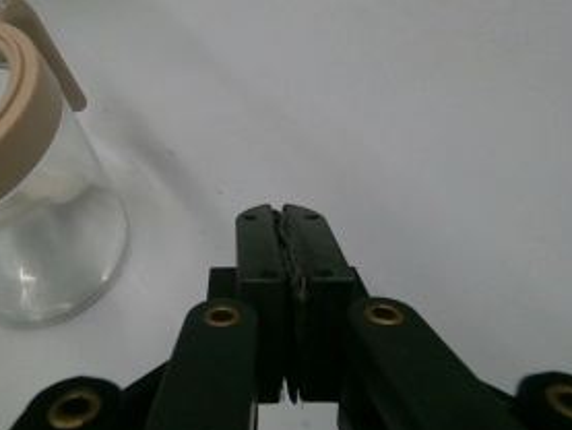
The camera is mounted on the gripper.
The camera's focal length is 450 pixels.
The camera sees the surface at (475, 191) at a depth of 0.211 meters.
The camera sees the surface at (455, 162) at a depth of 0.220 meters.
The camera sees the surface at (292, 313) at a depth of 0.081 meters.
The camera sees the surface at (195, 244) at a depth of 0.199 meters.
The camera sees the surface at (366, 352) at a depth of 0.063 meters.
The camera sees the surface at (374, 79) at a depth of 0.251 meters.
